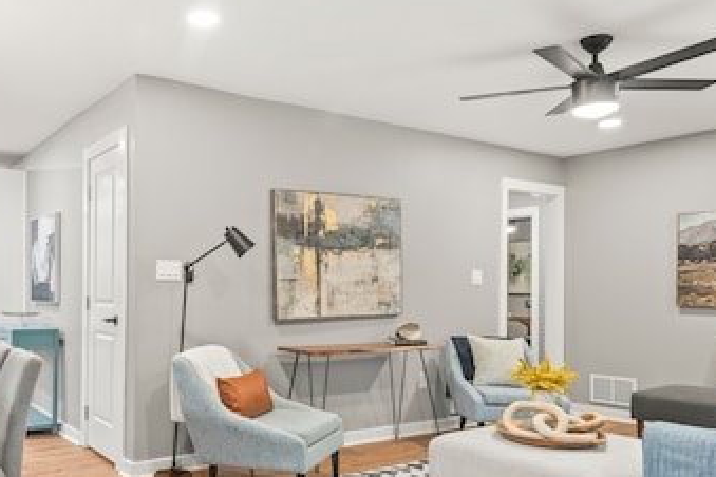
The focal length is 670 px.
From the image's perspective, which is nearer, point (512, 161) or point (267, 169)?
point (267, 169)

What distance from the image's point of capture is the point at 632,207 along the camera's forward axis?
6.44m

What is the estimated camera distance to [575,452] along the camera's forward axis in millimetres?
3403

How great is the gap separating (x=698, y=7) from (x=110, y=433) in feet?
13.0

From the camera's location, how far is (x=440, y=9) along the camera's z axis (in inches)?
131

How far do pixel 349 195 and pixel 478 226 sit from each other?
148 centimetres

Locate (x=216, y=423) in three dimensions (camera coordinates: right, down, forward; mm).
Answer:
(-766, 1002, 3486)

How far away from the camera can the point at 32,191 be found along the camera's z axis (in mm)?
5877

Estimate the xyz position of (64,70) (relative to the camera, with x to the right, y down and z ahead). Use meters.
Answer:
(-1.76, -1.01, 3.85)

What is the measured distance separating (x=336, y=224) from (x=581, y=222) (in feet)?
9.37

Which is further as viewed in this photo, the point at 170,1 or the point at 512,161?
the point at 512,161

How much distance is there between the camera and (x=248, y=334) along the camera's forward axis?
439cm

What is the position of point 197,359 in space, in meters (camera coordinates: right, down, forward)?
(-0.94, 0.71, 3.78)

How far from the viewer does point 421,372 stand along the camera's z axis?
553 centimetres

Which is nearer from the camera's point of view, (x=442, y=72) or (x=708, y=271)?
(x=442, y=72)

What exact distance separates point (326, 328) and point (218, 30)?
2290mm

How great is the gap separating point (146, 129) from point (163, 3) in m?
1.10

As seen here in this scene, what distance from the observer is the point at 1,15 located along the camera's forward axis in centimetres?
303

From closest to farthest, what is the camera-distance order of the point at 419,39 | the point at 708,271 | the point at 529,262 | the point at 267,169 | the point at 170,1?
the point at 170,1, the point at 419,39, the point at 267,169, the point at 708,271, the point at 529,262

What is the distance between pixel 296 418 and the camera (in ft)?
12.3

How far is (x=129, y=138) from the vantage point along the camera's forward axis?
3.97 meters

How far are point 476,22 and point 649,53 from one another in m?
1.17

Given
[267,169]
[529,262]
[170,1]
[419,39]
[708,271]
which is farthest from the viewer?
[529,262]
